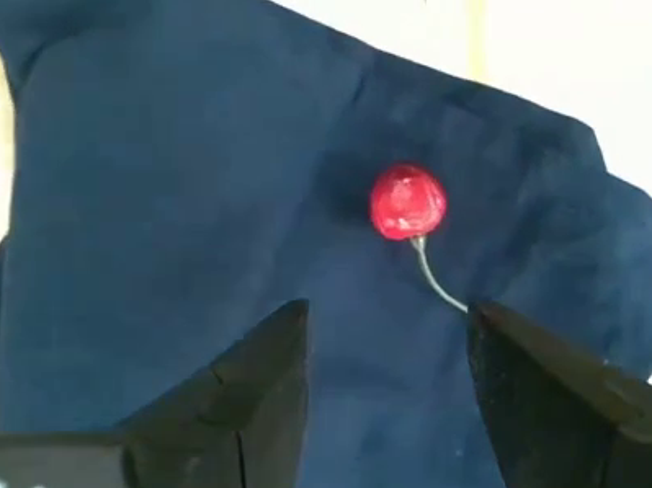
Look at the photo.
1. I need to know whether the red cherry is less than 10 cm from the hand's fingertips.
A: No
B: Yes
B: Yes
